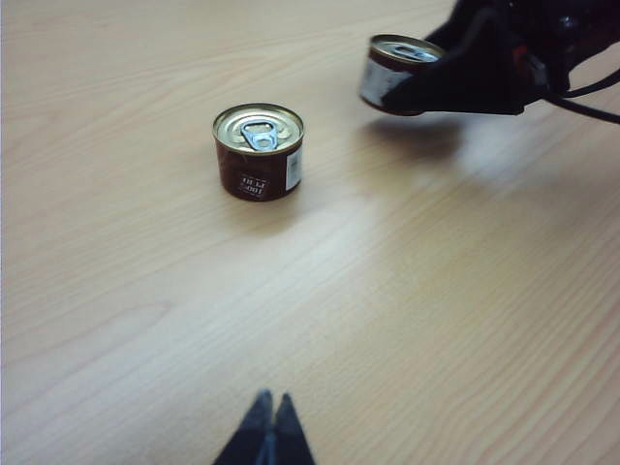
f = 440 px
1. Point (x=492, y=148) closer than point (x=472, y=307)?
Nope
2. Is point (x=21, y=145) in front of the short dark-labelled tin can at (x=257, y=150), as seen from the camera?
Nope
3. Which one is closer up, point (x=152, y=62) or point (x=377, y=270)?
Point (x=377, y=270)
